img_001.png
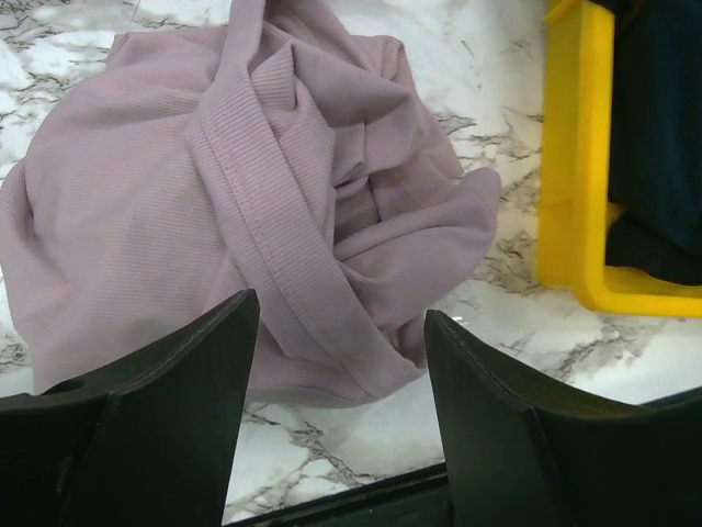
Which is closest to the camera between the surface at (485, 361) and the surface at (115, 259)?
The surface at (485, 361).
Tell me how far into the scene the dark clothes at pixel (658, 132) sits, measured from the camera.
23.9 centimeters.
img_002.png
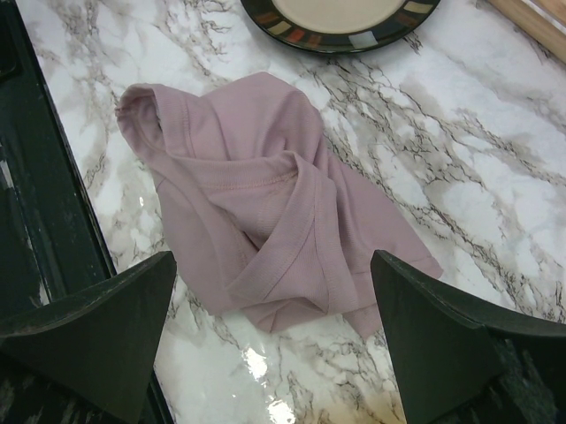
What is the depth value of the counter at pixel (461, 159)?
33.1 centimeters.
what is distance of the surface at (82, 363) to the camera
8.2 centimeters.
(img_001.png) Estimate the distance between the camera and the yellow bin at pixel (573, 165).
24.5 centimeters.
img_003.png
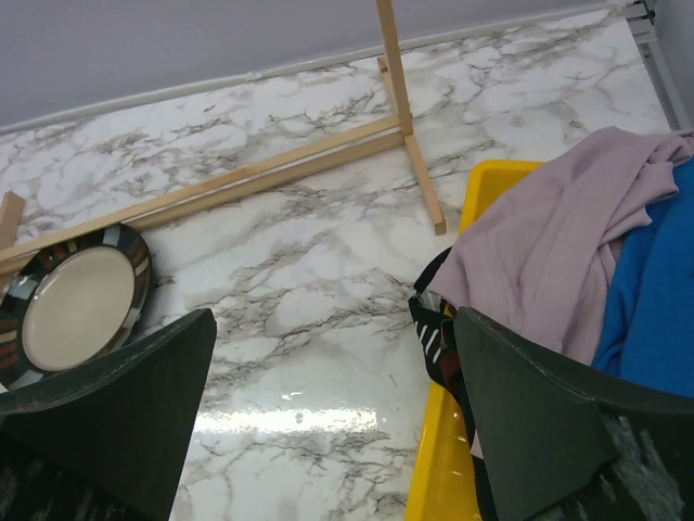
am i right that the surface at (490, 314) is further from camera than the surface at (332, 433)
No.
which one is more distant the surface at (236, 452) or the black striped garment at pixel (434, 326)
The surface at (236, 452).
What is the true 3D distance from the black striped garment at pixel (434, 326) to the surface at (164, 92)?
60.9 centimeters.
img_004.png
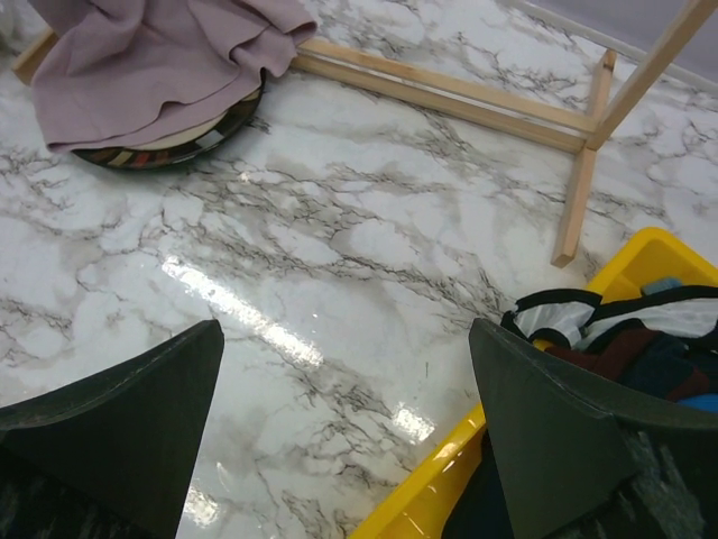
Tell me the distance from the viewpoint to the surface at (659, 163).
45.3 centimeters.
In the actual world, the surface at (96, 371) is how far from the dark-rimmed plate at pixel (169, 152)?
21.2 centimeters.
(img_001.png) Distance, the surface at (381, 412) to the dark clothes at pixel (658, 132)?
22.6 centimeters.
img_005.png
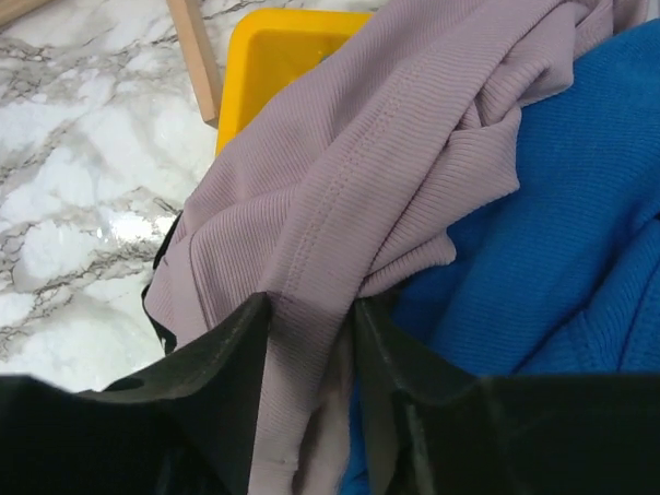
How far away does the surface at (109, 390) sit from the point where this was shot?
7.1 centimeters.
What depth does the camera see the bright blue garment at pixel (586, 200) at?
11.9 centimeters.
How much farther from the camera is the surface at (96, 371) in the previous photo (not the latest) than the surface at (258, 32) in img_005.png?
15.1 centimeters.
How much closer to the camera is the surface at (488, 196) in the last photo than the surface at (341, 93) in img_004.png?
36.4 centimeters.
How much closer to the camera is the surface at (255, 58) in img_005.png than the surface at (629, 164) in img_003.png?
5.4 centimeters.
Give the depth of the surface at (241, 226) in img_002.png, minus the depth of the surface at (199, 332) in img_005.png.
10.9 centimeters.
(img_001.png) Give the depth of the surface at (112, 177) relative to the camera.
17.3 centimeters.
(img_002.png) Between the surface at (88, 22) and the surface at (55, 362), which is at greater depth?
The surface at (88, 22).
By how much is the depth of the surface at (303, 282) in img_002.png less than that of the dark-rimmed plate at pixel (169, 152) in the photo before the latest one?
18.0 centimeters.
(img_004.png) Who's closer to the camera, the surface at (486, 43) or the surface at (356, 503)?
The surface at (356, 503).
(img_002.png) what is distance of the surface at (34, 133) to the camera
38.6 centimeters.
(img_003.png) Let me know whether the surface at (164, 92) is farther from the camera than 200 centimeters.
No.
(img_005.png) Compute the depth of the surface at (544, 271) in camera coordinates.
11.8 centimeters.
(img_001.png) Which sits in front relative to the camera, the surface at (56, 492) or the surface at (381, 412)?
The surface at (56, 492).
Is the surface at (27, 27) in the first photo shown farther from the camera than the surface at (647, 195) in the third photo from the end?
No.
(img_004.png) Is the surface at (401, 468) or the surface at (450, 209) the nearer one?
The surface at (401, 468).
